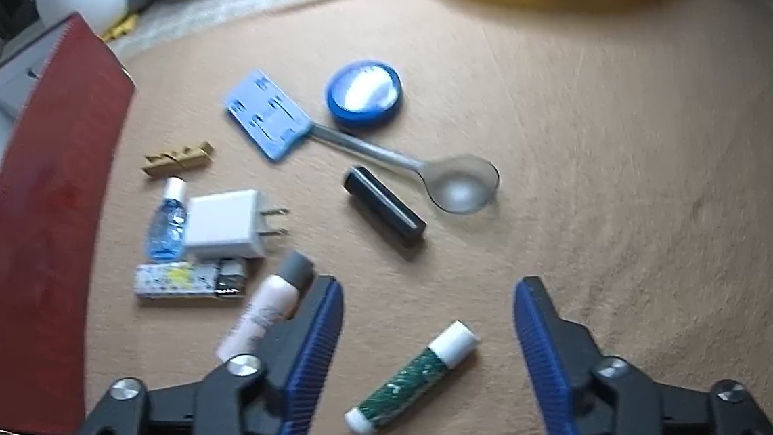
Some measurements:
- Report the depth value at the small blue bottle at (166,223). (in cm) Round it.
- I'd say 23 cm.
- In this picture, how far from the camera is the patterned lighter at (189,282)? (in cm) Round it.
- Roughly 21 cm.
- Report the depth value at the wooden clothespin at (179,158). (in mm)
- The wooden clothespin at (179,158) sits about 253 mm away.
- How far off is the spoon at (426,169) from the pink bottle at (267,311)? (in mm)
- About 116 mm apart.
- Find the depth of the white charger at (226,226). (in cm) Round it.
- 21 cm from the camera.
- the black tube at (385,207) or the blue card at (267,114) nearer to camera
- The black tube is nearer.
